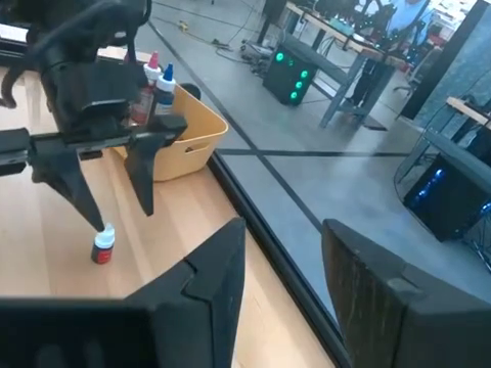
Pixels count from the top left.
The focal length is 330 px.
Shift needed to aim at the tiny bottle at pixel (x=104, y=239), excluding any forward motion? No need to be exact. 155 mm to the left; 110 mm down
